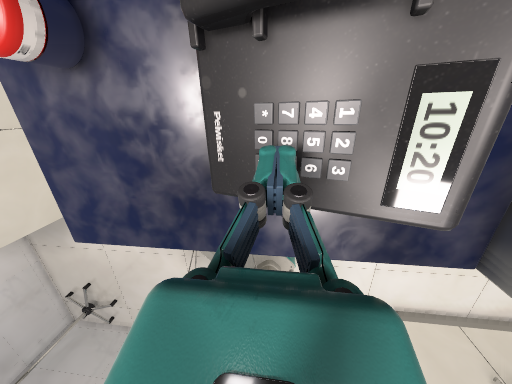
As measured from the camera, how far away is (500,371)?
39.72 inches

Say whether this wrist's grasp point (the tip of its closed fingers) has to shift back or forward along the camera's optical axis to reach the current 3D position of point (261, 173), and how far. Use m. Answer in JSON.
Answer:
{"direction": "back", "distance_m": 0.021}

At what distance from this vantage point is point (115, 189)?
0.245 meters

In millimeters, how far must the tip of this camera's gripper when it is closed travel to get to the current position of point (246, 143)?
51

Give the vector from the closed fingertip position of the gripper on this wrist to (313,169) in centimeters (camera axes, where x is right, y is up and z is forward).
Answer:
(3.1, 0.3, 1.8)

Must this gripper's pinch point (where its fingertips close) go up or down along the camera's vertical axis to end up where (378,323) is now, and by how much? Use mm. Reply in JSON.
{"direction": "down", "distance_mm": 45}

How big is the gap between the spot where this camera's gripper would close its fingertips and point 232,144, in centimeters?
6.2

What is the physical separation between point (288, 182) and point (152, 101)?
0.175 m

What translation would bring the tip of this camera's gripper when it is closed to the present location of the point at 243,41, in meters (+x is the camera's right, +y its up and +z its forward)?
(-0.023, 0.095, 0.008)

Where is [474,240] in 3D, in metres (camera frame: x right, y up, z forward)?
(0.237, -0.052, 0.213)

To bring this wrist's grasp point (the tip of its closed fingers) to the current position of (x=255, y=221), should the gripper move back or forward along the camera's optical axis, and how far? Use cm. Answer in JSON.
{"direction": "back", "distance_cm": 3.5}

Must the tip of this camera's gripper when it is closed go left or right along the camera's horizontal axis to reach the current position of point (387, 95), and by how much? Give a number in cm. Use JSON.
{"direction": "right", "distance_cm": 6.7}

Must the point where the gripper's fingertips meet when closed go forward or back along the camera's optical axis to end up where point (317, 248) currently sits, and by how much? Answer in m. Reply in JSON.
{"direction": "back", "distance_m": 0.058}

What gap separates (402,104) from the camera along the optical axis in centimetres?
12.1

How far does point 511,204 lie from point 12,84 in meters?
0.528

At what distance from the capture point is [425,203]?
13.4 cm

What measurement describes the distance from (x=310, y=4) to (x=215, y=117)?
3.96 inches

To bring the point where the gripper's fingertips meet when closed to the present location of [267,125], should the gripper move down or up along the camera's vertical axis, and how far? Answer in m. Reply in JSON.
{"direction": "up", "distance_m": 0.039}

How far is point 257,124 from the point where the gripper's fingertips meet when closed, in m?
0.051

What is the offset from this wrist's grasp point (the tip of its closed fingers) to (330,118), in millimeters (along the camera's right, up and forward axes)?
(38, 38, 4)
